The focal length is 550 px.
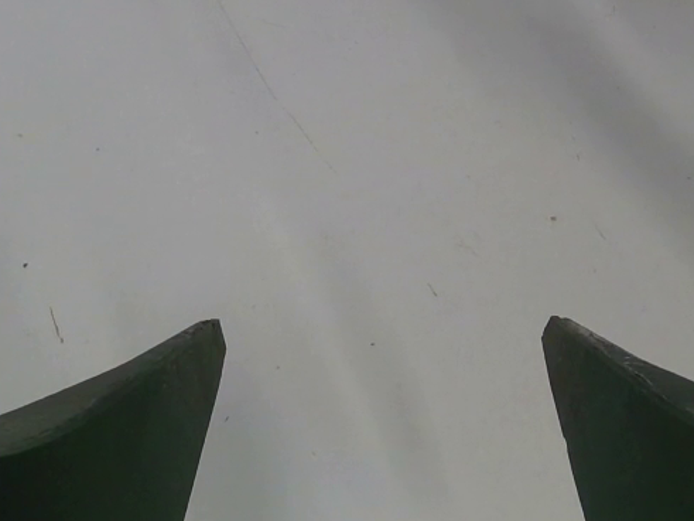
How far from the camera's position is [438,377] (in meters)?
0.345

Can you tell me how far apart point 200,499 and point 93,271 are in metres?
0.160

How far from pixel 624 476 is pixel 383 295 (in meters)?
0.268

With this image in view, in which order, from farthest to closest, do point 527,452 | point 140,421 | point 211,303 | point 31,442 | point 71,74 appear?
1. point 71,74
2. point 211,303
3. point 527,452
4. point 140,421
5. point 31,442

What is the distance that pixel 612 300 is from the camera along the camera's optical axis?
36.3 cm

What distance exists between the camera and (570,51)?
1.437ft

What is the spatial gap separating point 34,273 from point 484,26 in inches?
14.97

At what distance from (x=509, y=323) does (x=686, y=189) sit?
17.9 centimetres

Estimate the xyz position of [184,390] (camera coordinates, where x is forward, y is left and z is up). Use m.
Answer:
(0.131, 0.038, -0.030)

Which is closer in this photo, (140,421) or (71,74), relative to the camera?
(140,421)

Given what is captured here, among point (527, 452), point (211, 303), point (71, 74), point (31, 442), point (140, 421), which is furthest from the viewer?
point (71, 74)

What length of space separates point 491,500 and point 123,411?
27.4 centimetres

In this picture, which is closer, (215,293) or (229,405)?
(229,405)

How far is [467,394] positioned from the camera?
13.42 inches

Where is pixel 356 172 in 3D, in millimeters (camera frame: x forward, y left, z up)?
(397, -8, 63)

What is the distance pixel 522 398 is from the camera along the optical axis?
1.115 feet

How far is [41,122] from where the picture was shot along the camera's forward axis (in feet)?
1.347

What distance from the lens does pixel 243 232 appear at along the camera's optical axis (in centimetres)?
38.0

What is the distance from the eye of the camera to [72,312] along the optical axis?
36.0cm

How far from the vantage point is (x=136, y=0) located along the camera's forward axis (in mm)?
452

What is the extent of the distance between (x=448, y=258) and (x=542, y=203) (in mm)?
83

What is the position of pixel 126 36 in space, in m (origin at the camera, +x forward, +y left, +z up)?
(0.439, 0.170, 0.173)
